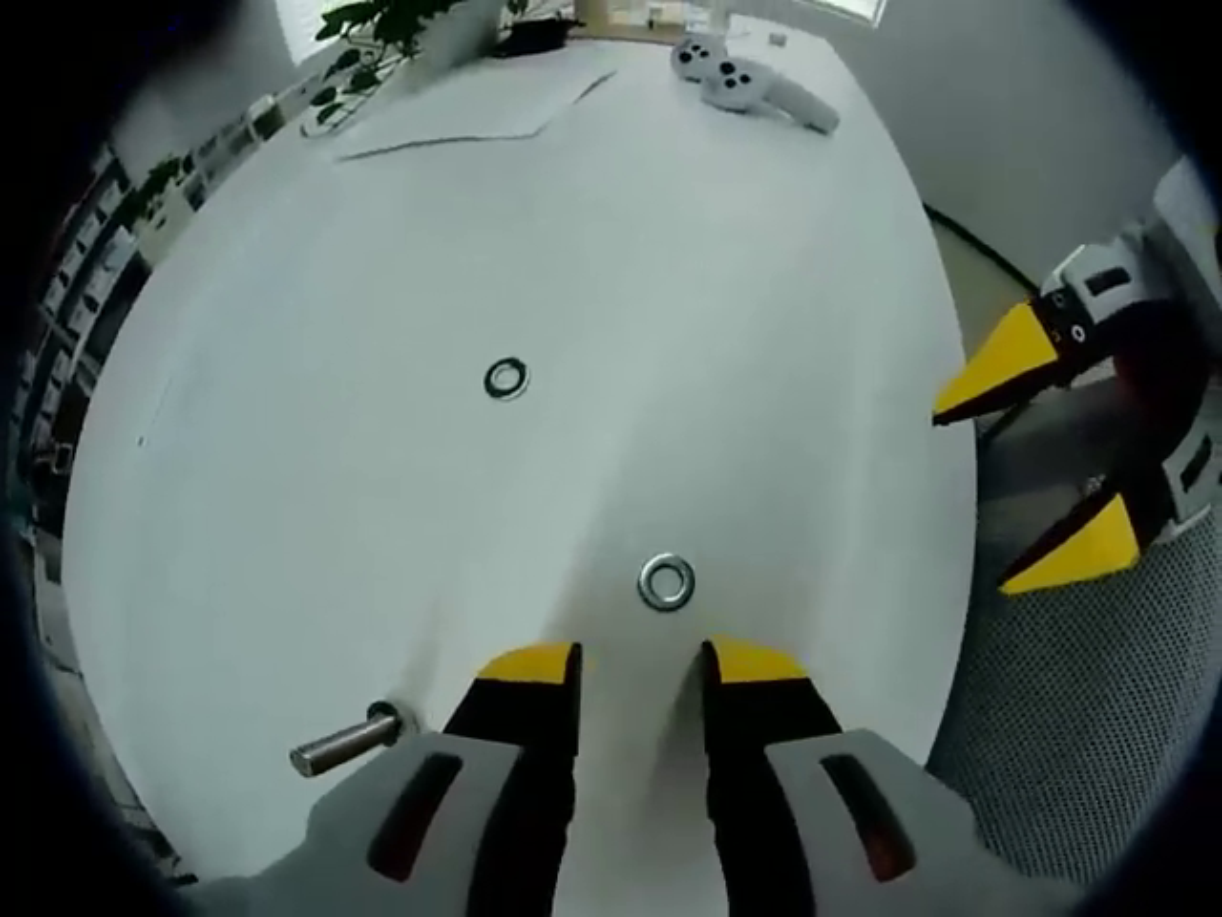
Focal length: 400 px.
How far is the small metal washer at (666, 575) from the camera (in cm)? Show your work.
Real span ≈ 2.0 cm
Endpoints: (666, 554), (666, 612)
Span in pixels = 612 − 554 = 58 px
Depth = focal length × real span ÷ span in pixels = 400 × 2.0 ÷ 58 = 13.8 cm
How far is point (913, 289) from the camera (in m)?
0.19
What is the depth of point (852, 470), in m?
0.15
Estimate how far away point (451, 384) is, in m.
0.16
